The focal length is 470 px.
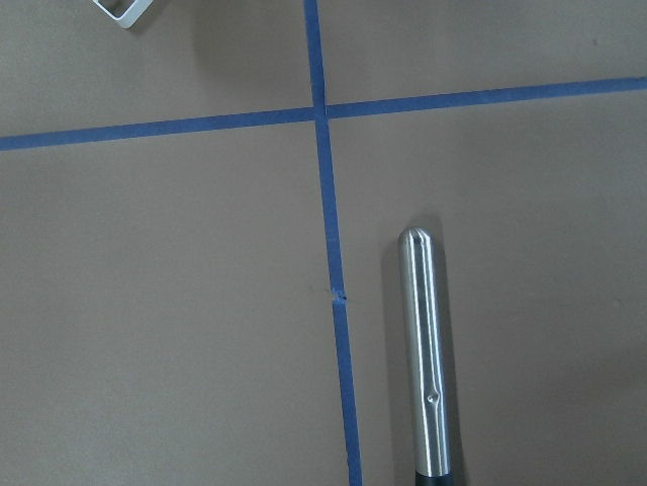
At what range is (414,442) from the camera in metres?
0.343

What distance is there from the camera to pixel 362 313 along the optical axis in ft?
1.149

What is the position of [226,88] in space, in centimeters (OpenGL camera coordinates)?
(-7.1, 11.5, -34.5)

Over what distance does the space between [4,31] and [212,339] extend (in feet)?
0.900

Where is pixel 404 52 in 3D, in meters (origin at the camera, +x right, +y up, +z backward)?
(0.059, 0.142, -0.345)

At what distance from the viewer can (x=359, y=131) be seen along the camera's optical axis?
1.137 ft

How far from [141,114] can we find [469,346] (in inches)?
11.72

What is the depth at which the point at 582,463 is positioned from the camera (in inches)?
13.94

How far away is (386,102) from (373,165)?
0.153 feet

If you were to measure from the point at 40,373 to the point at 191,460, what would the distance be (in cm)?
13.0

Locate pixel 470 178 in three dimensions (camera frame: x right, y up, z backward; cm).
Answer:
(10.8, 4.9, -34.8)

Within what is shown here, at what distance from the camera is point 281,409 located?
352mm

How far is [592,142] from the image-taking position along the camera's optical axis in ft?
1.138

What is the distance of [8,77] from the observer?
345 millimetres

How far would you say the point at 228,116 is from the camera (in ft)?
1.135

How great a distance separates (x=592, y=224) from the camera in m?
0.349

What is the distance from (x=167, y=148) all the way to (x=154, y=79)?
51 mm

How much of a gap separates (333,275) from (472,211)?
114mm
